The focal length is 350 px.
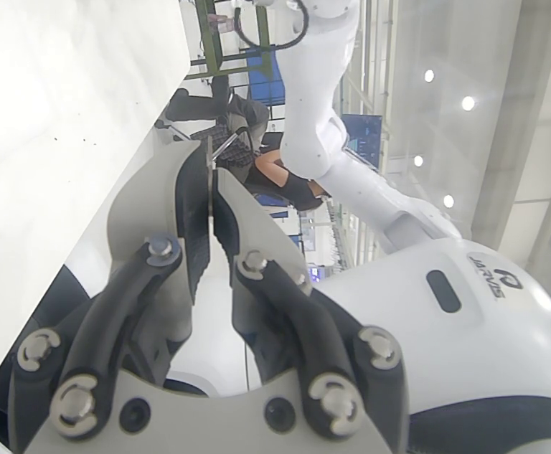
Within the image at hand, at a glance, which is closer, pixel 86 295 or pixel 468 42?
pixel 86 295

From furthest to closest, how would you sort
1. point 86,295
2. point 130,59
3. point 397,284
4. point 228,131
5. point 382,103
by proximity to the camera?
1. point 382,103
2. point 228,131
3. point 86,295
4. point 397,284
5. point 130,59

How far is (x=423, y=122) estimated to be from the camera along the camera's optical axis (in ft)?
17.020

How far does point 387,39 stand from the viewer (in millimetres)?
4864

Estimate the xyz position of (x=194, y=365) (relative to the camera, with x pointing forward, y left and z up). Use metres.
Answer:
(0.468, 0.107, -0.182)

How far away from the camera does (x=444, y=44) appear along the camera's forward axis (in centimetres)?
446.4

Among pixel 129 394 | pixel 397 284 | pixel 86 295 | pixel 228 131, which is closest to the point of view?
pixel 129 394

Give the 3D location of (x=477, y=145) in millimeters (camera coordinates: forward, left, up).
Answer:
(4659, -2591, 1045)

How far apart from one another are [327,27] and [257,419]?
1.550ft

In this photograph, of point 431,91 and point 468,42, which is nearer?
point 468,42

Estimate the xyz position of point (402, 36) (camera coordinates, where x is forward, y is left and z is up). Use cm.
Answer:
(489.4, -187.3, 274.0)

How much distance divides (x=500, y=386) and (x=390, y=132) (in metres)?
5.787

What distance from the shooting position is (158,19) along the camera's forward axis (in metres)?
0.563

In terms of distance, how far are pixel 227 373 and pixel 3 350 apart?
0.286m

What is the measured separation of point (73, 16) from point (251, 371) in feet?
1.569

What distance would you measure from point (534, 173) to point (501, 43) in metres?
1.535

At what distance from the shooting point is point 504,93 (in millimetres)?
4150

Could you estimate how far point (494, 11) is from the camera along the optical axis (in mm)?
3824

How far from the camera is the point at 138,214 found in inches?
3.50

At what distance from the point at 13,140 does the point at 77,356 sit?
0.256 m

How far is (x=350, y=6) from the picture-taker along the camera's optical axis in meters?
0.413

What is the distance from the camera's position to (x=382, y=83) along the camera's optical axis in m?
5.266
